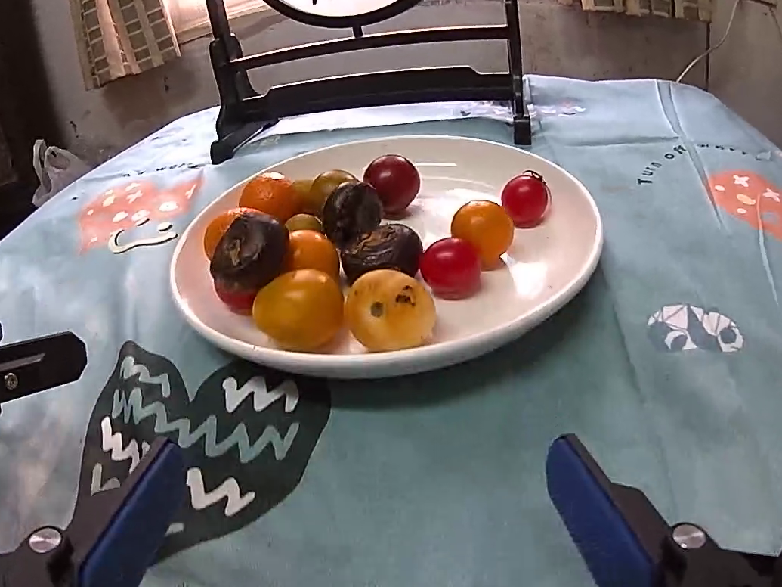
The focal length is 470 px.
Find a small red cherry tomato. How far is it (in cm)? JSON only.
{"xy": [394, 178], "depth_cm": 29.7}
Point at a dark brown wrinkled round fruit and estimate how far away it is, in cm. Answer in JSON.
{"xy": [394, 246], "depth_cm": 23.9}
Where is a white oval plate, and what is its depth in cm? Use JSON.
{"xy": [549, 260], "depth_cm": 24.7}
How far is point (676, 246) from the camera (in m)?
0.229
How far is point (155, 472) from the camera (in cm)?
9.2
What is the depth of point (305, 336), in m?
0.210
